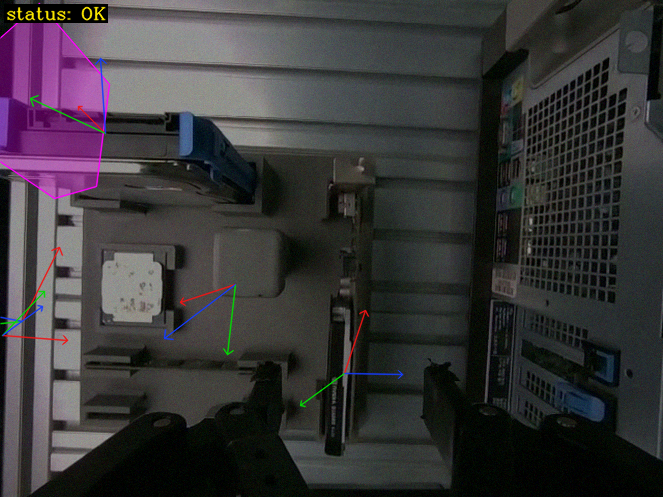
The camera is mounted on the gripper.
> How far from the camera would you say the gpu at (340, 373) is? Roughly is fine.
23 cm.
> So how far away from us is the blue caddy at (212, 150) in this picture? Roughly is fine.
16 cm.
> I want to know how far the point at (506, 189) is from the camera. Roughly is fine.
28 cm.
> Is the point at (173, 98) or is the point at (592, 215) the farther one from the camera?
The point at (173, 98).
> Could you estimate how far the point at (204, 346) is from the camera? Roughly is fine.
31 cm.
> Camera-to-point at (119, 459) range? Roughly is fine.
8 cm.
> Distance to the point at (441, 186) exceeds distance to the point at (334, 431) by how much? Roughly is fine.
7 cm.
